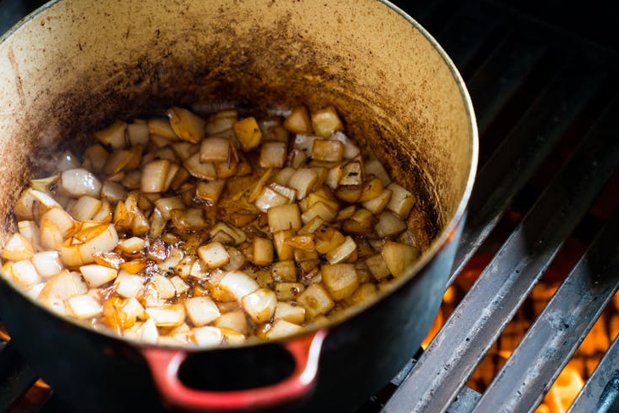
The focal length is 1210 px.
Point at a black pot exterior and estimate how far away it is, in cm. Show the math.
Position in the image: (139, 397)
Edges: (41, 376), (416, 348)
Apparent span = √((416 - 41)² + (376 - 348)²) = 376 px
Actual span ≈ 17.9 cm
Depth = focal length × actual span / apparent span = 1210 × 17.9 / 376 = 57.6 cm
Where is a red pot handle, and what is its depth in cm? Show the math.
Position in the image: (237, 398)
Edges: (156, 385), (316, 373)
Apparent span = √((316 - 156)² + (385 - 373)²) = 160 px
Actual span ≈ 7.1 cm
Depth = focal length × actual span / apparent span = 1210 × 7.1 / 160 = 53.7 cm
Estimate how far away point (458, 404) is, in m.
0.679
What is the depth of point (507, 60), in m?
0.807
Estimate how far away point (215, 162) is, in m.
0.739
